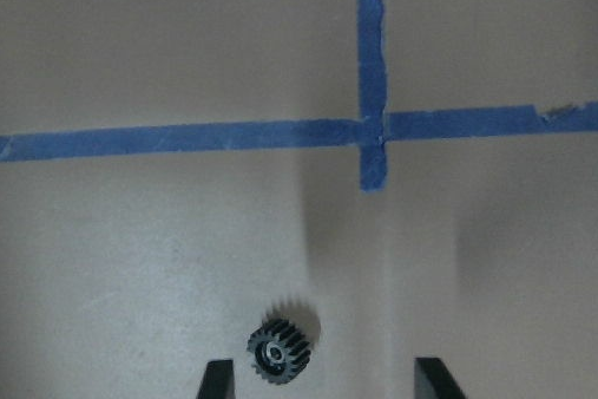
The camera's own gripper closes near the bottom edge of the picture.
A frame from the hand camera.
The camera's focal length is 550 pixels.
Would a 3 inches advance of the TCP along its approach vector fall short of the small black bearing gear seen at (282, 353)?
nope
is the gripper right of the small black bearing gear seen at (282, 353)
yep
